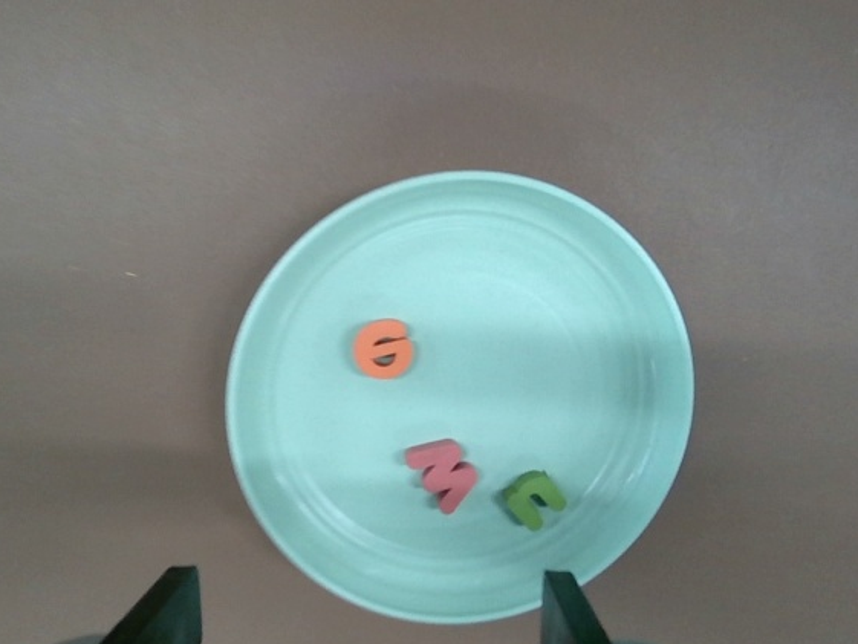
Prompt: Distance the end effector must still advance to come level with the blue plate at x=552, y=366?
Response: 0.111 m

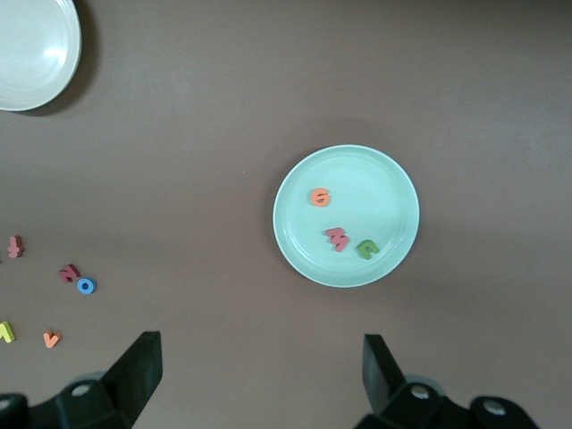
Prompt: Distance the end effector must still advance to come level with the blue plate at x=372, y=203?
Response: 0.326 m

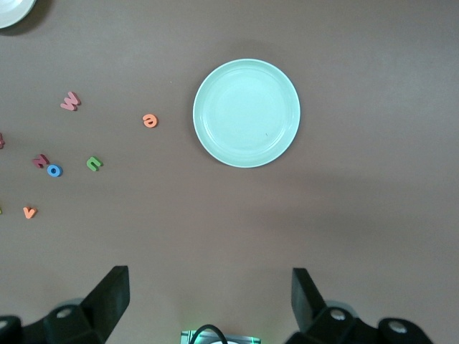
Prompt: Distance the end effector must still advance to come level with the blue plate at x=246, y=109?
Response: 0.383 m

